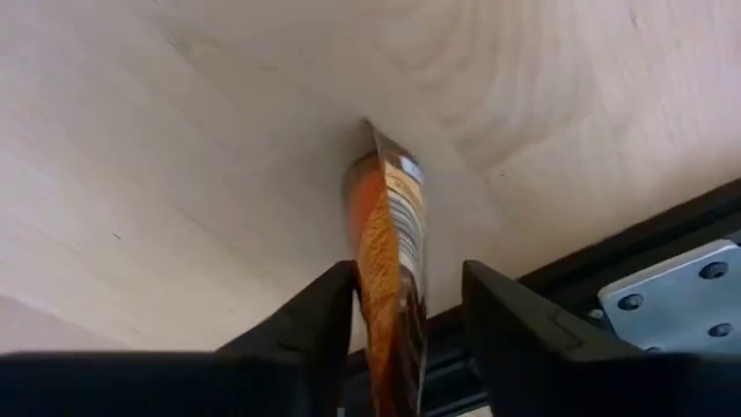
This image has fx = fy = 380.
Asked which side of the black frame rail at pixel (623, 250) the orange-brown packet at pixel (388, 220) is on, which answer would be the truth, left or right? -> left
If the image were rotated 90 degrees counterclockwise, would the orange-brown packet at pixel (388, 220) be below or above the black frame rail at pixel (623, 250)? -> below
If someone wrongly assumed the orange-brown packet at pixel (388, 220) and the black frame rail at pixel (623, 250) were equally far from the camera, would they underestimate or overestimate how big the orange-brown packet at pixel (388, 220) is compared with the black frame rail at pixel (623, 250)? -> overestimate
